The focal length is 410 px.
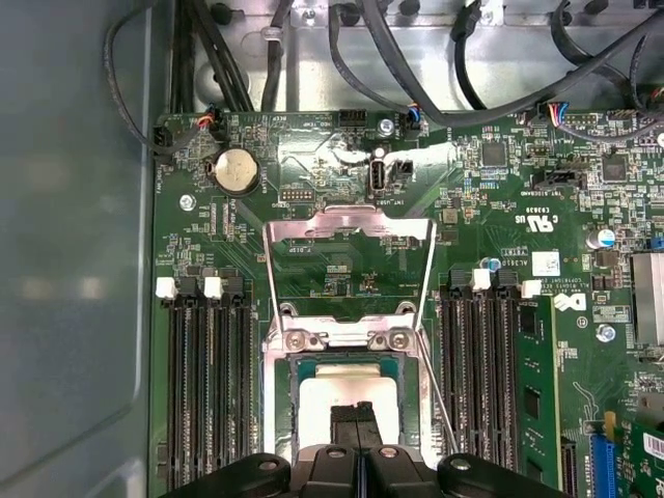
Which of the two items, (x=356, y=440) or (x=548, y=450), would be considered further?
(x=548, y=450)

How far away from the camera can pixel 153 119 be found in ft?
0.638

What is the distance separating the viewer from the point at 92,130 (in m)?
0.148

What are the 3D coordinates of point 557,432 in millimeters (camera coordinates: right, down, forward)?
(87, 68, 155)

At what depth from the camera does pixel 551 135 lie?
198 mm

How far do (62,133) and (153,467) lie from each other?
0.145 metres

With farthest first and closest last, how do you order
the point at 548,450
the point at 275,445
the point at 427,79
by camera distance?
the point at 427,79, the point at 275,445, the point at 548,450

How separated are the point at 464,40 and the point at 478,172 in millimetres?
71

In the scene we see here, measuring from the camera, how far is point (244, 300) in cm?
19.0

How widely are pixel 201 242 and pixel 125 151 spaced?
50mm

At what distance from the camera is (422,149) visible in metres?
0.197

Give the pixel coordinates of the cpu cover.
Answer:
(349, 221)

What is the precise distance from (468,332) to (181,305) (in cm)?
13.0

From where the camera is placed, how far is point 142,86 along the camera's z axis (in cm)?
18.8

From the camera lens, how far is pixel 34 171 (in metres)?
0.118

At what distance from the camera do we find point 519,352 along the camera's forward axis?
0.182 metres

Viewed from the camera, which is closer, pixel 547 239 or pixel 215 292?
pixel 215 292

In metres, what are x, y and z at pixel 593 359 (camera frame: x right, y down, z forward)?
(0.122, 0.049, 0.189)
